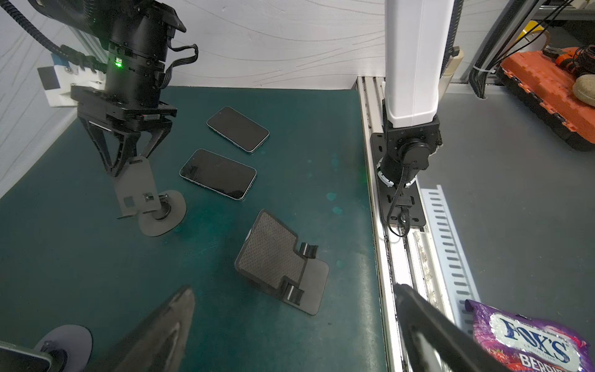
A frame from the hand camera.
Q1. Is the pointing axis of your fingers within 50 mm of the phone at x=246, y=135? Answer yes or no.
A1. No.

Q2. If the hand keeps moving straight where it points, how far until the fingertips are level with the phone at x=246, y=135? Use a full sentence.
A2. Projected onto the approach axis, the distance from the fingertips to the phone at x=246, y=135 comes to 396 mm.

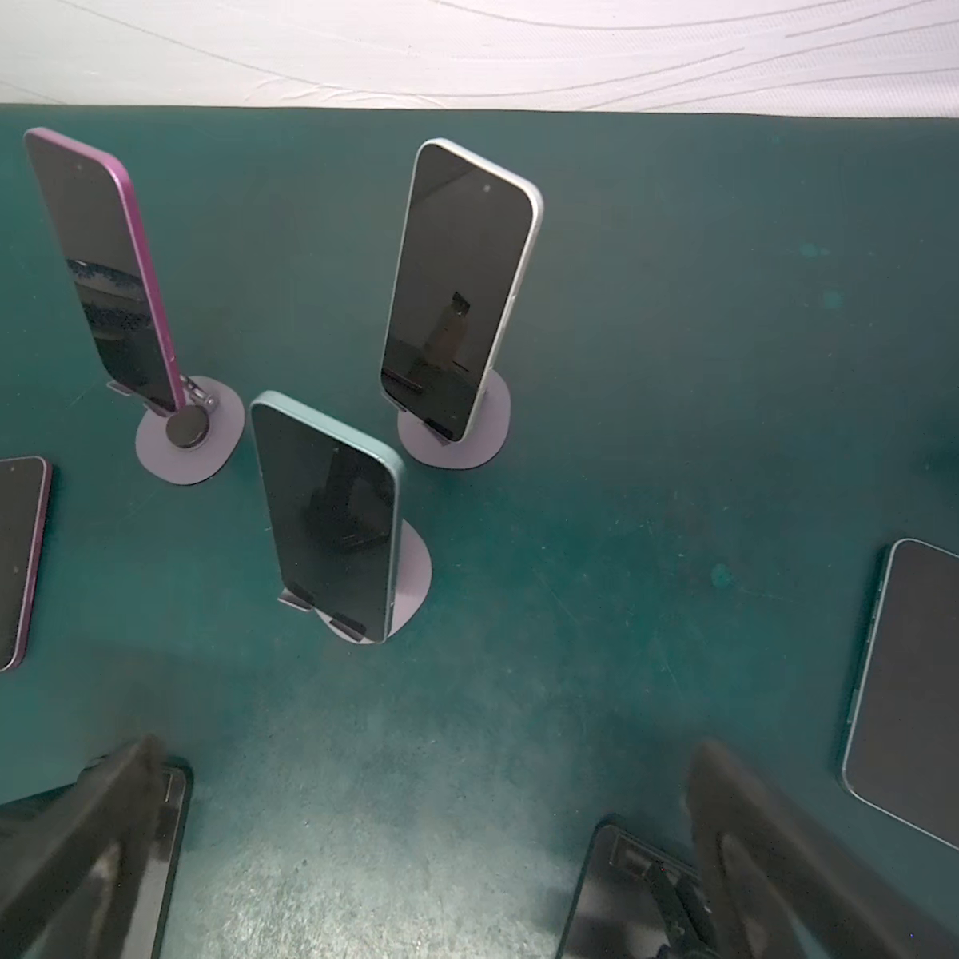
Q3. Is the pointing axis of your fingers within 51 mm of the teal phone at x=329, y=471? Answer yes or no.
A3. Yes.

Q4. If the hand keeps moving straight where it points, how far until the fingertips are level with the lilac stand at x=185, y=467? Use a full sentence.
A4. Projected onto the approach axis, the distance from the fingertips to the lilac stand at x=185, y=467 comes to 308 mm.

